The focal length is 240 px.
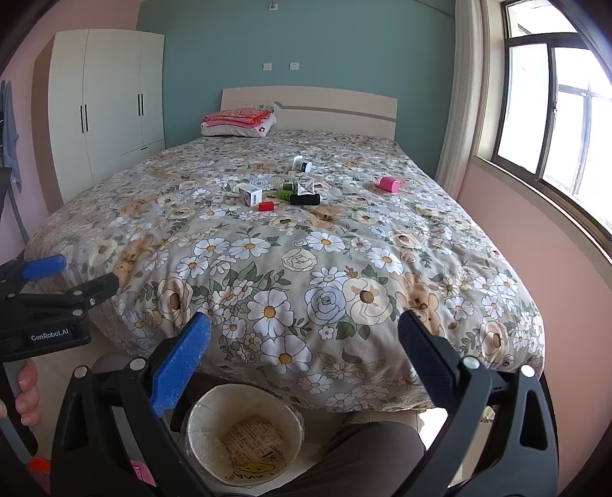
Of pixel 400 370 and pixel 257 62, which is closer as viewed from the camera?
pixel 400 370

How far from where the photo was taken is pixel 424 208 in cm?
70.6

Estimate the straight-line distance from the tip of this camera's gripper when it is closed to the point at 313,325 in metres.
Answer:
0.23

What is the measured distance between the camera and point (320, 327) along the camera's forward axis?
340 mm

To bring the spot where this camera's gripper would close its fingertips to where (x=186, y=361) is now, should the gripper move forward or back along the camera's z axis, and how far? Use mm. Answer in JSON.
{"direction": "back", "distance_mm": 44}

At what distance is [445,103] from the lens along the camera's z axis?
5.556 ft

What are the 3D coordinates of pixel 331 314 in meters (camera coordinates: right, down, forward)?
(0.043, 0.097, 0.347)

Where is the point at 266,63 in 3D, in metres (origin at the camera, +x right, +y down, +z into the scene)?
(-0.380, -1.905, 1.809)

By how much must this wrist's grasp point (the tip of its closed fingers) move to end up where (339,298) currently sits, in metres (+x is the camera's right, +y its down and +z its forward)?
(0.056, 0.038, 0.233)

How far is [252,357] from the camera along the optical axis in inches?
13.78

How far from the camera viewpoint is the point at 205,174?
0.86m

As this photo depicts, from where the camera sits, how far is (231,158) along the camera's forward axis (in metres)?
1.15

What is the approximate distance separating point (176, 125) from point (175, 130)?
0.06 metres

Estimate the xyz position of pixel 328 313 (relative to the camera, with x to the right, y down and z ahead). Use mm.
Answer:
(38, 95, 348)

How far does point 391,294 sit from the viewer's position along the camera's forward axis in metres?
0.38

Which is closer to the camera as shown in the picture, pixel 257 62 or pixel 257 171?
pixel 257 171

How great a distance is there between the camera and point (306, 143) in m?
1.60

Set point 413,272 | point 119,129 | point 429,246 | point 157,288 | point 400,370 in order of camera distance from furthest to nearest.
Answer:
point 119,129 > point 429,246 > point 413,272 > point 157,288 > point 400,370

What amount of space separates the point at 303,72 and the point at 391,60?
2.908 ft

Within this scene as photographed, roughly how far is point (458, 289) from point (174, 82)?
10.506ft

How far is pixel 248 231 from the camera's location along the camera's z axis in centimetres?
51.9

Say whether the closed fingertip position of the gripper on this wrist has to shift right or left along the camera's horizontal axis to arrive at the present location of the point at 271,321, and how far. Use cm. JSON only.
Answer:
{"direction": "left", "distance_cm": 5.0}

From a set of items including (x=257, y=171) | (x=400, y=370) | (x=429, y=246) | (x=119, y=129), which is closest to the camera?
(x=400, y=370)

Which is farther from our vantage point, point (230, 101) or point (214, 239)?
point (230, 101)

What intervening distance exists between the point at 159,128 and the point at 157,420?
3201 mm

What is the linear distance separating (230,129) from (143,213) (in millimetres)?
1548

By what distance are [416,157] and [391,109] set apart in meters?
0.55
